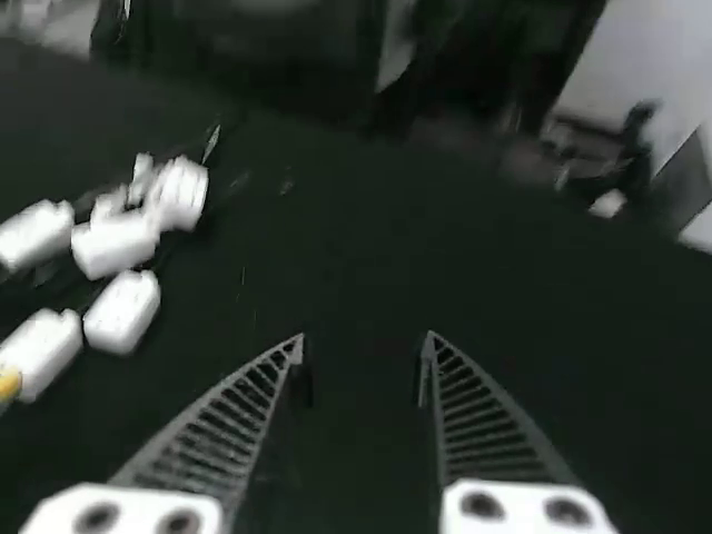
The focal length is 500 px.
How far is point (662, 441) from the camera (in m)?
0.321
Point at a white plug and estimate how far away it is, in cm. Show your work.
Position in the image: (117, 319)
Opposite edges: (98, 348), (148, 271)
Apparent span = sqrt((148 - 98)^2 + (348 - 271)^2) = 92 px
Real span: about 5.9 cm
Distance = focal length * real span / apparent span = 500 * 5.9 / 92 = 32.1 cm
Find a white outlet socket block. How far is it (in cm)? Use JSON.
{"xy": [46, 344], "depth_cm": 30.5}
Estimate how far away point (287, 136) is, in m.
0.443
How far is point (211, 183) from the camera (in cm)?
40.6
